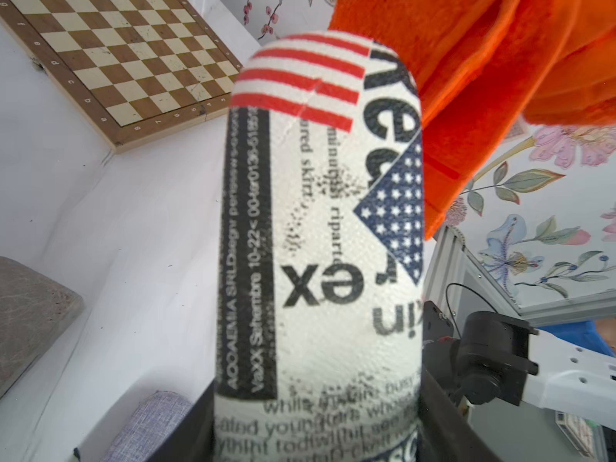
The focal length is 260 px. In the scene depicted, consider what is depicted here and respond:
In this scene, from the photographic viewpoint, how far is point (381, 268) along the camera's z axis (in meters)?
0.064

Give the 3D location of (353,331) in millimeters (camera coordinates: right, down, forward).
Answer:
(11, 23, 63)

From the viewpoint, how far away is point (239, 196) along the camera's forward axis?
0.063m

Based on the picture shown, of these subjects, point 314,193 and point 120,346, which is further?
point 120,346

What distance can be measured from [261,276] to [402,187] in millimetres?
41

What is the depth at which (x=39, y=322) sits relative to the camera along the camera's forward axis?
0.202 m

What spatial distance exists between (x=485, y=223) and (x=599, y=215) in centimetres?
17.2

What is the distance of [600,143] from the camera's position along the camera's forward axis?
375 millimetres

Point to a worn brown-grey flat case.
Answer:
[5, 319]

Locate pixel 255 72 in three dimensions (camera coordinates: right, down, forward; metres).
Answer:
(-0.013, -0.039, 0.068)

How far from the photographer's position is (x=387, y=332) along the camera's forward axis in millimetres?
64

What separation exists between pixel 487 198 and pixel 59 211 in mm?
657

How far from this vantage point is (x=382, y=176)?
2.58 inches

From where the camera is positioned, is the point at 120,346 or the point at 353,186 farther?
the point at 120,346

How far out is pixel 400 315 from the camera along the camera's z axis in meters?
0.065

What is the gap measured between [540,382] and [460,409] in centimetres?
18.7

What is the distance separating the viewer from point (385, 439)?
0.211 feet

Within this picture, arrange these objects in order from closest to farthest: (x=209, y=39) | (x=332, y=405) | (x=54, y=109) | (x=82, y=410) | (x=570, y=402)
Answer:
(x=332, y=405) → (x=82, y=410) → (x=570, y=402) → (x=54, y=109) → (x=209, y=39)
